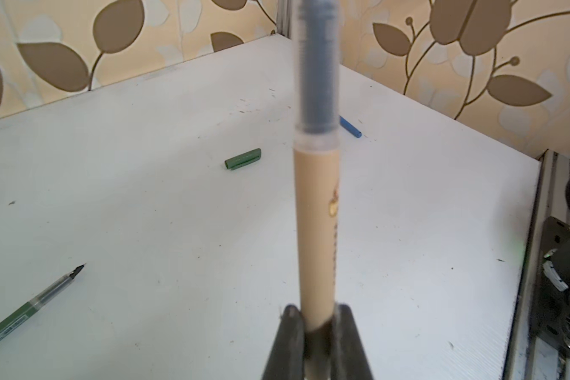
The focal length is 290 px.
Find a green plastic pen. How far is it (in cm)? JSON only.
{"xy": [30, 307], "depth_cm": 25.7}
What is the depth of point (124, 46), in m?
0.547
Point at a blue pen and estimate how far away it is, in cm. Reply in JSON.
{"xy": [357, 132], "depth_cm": 51.9}
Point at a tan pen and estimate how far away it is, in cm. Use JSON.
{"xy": [311, 61], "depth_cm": 6.2}
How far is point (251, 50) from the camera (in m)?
0.714
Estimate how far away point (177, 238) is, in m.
0.333
